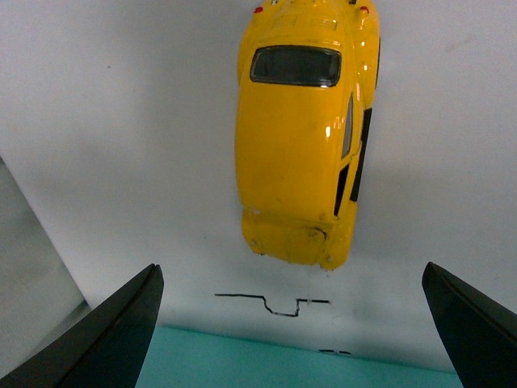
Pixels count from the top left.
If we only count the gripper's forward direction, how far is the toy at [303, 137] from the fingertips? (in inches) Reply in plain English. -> About 0.4 in.
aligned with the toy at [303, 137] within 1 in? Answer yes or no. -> No
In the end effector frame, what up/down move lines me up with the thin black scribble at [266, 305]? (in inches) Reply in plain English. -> Should be 3.3 in down.
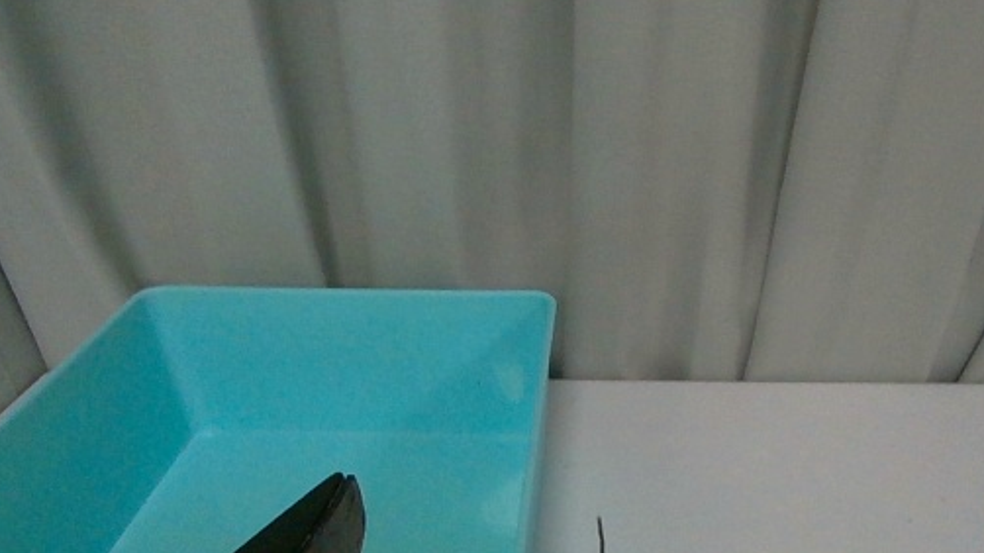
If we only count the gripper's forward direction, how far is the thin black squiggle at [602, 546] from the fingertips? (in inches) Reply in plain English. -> About 9.0 in.
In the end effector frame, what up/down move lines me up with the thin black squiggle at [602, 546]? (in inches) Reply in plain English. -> Should be 9.9 in down.
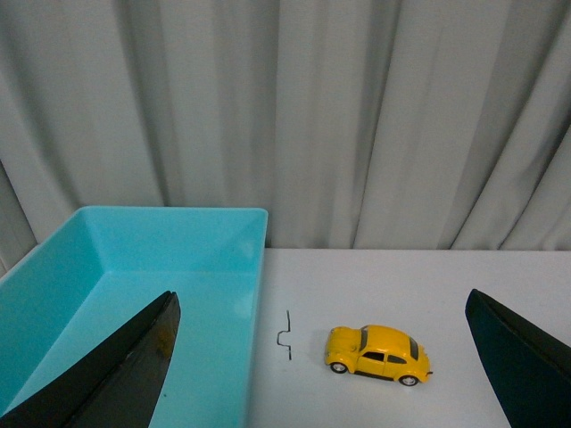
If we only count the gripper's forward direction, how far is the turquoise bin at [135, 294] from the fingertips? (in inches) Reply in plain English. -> About 10.7 in.
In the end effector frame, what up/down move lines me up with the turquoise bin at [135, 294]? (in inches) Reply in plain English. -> Should be 9.6 in down.
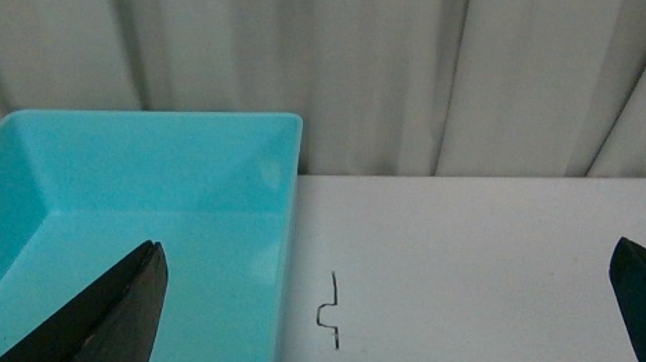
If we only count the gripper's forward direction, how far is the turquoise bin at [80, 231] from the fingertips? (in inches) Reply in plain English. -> About 11.3 in.
